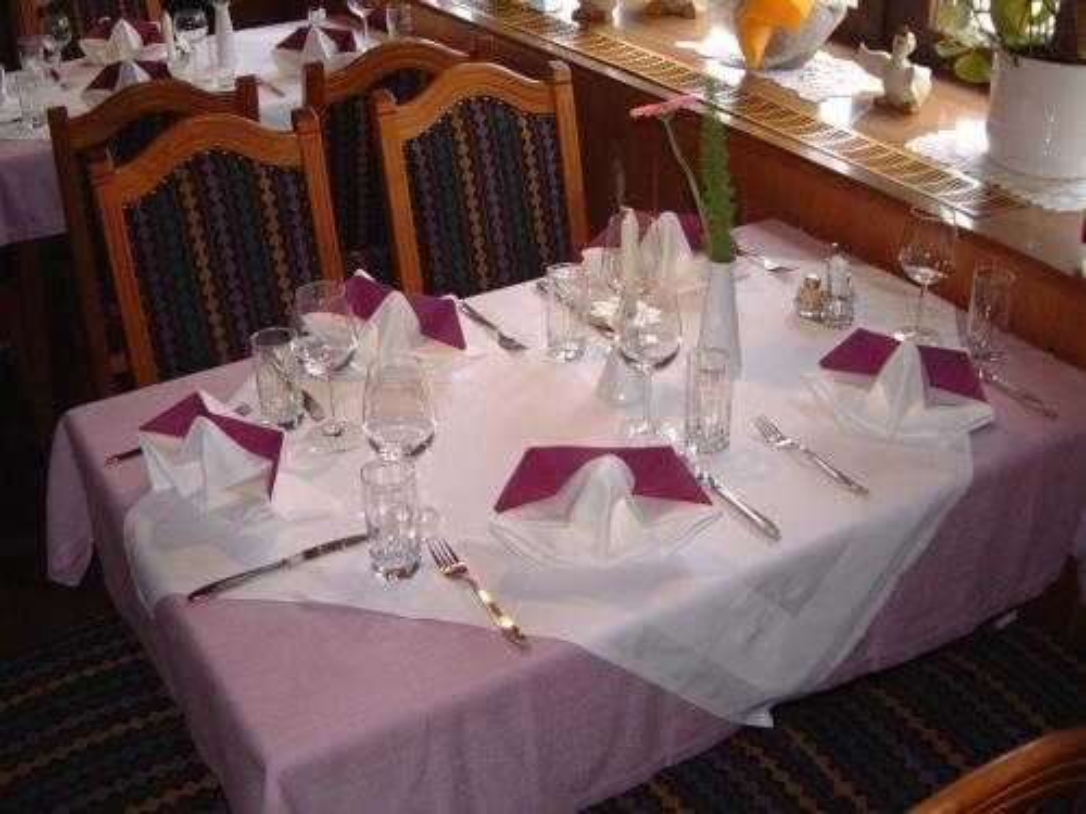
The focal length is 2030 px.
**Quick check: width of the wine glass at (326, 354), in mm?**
75 mm.

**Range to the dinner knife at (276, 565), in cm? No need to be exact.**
219 cm.

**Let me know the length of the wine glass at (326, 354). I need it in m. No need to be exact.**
0.22 m.

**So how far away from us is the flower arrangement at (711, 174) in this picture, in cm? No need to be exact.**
226 cm.

